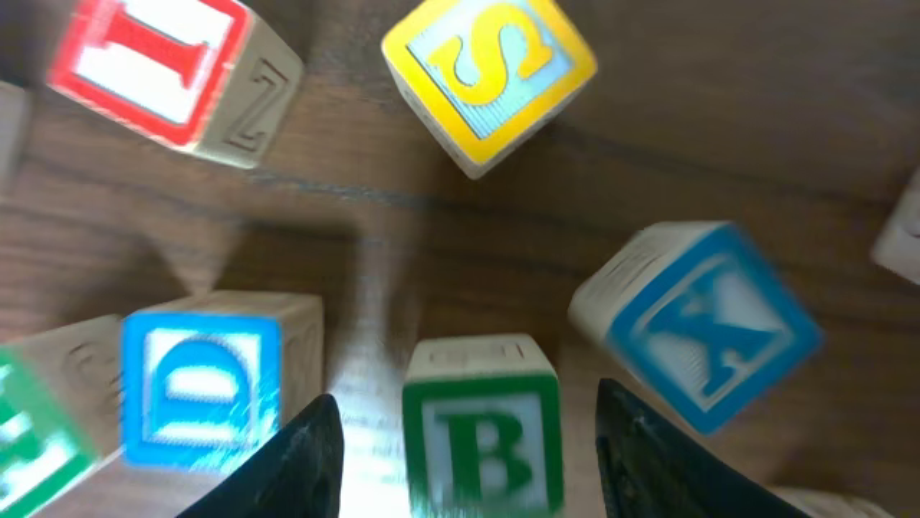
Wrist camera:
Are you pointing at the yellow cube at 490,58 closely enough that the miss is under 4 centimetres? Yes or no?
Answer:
No
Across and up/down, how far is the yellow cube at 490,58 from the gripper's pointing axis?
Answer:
0.6 centimetres right, 6.9 centimetres up
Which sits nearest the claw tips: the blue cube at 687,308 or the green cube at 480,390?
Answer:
The green cube
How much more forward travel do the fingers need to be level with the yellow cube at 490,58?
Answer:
1.9 centimetres
